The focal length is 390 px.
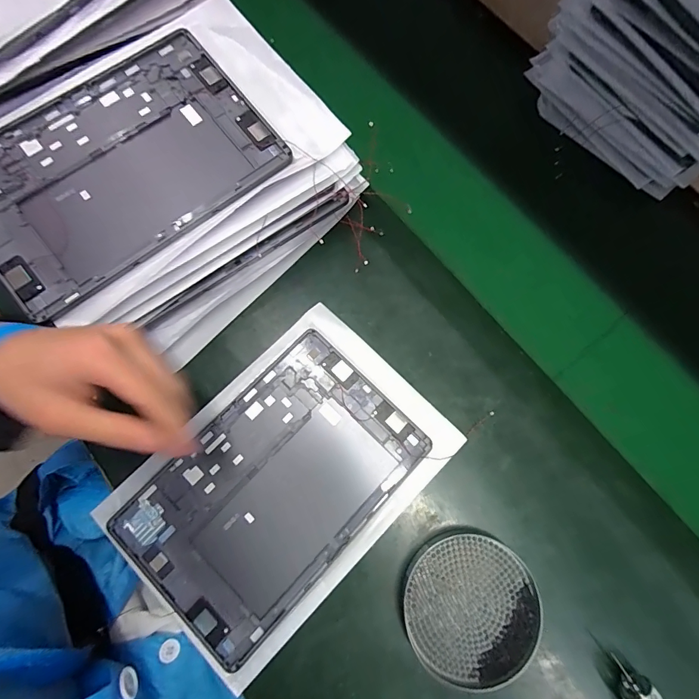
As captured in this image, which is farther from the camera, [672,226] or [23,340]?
[672,226]

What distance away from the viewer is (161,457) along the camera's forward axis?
0.36 meters

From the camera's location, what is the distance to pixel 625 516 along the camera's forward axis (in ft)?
1.16

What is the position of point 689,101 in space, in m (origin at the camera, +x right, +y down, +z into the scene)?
(0.323, -0.235, 0.364)

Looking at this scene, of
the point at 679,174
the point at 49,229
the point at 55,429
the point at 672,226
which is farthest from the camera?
the point at 672,226

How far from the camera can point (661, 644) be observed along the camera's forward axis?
33.5 cm

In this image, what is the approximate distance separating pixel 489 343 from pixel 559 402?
8.7cm

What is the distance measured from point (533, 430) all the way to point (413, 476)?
0.12 m

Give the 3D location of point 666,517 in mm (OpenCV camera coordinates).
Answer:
(294, 155, 357)

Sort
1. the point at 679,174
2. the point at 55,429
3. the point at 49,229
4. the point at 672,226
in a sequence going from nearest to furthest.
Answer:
the point at 55,429 < the point at 49,229 < the point at 679,174 < the point at 672,226

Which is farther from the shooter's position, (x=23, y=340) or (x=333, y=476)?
(x=333, y=476)

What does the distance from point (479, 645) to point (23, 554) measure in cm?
38.1

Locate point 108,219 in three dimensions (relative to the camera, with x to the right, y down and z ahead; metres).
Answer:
(-0.205, -0.111, 0.336)

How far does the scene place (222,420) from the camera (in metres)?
0.38

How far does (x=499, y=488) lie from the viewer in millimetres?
362

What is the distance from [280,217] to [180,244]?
0.298ft

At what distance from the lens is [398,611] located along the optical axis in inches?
13.33

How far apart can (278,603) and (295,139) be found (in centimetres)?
41.1

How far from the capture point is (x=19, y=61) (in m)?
0.34

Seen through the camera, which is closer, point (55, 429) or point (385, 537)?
point (55, 429)

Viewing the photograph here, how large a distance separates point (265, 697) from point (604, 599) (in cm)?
30.2

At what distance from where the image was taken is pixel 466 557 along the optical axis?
34.9cm

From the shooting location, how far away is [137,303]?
336 mm
